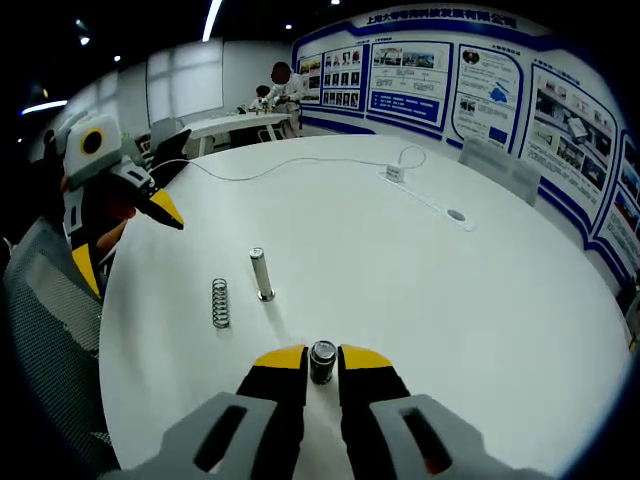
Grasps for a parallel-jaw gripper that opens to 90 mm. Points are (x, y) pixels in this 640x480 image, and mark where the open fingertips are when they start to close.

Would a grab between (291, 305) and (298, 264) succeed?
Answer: No

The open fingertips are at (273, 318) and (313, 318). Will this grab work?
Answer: No

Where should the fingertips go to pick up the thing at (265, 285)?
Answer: [[236, 286], [288, 269]]

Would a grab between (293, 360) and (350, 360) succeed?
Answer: Yes

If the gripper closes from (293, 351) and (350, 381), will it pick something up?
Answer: Yes

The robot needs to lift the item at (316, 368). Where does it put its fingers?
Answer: [[294, 362], [350, 370]]

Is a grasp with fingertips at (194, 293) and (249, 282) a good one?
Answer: No

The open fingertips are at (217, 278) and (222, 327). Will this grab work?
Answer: Yes

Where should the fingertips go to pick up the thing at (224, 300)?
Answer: [[219, 276], [222, 331]]

